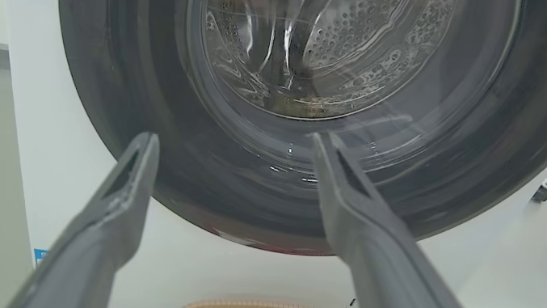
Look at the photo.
**Question:** Camera distance of pixel (540, 114)? Tell me briefly.
**Answer:** Around 0.416m.

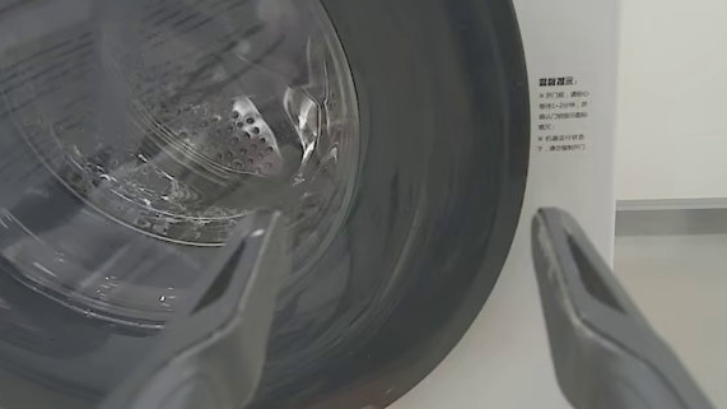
**Question:** Camera distance of pixel (392, 0)? Tell me briefly.
**Answer:** Around 0.348m.

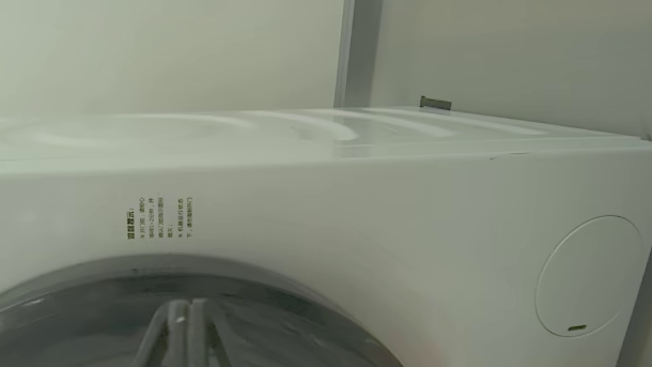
**Question:** Camera distance of pixel (529, 8)? Tell me briefly.
**Answer:** Around 0.766m.

